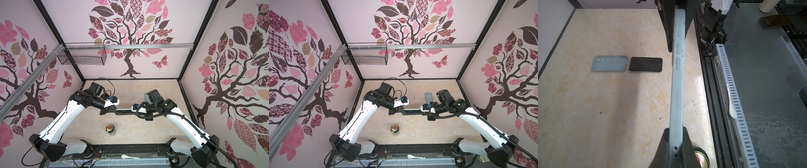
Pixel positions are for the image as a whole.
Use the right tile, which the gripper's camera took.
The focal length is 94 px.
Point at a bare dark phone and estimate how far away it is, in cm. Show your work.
Pixel: (645, 64)
Opposite edges: (629, 64), (662, 65)
Apparent span = sqrt((662 - 629)^2 + (65 - 64)^2) = 33 px
Real span ≈ 14.6 cm
Distance from the camera = focal length * real span / apparent span = 94 * 14.6 / 33 = 41.6 cm
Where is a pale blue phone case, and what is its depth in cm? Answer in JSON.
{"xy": [677, 86], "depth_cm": 7.7}
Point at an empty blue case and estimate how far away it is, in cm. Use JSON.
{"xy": [609, 64], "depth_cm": 43.0}
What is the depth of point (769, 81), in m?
0.412
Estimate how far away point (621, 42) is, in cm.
47.8
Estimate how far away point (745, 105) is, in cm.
37.2
